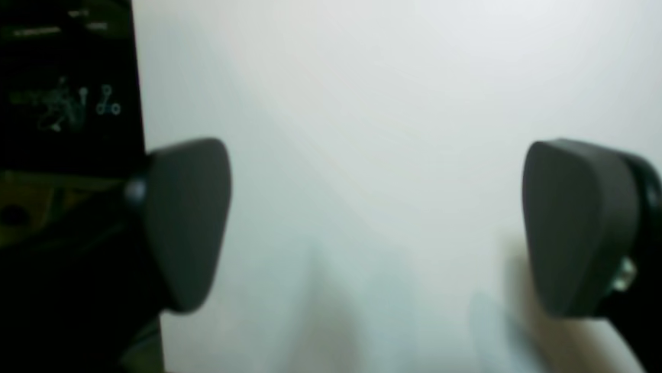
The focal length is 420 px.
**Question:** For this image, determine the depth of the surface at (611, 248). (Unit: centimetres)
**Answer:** around 6.2 centimetres

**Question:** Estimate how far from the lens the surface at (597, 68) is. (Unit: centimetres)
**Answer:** around 16.9 centimetres

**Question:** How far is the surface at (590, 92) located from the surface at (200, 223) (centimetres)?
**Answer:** around 16.9 centimetres

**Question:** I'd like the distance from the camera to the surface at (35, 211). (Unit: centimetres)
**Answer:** around 175.7 centimetres

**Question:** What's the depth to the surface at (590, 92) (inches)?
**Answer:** around 6.7 inches

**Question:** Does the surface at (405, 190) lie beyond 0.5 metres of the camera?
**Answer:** no

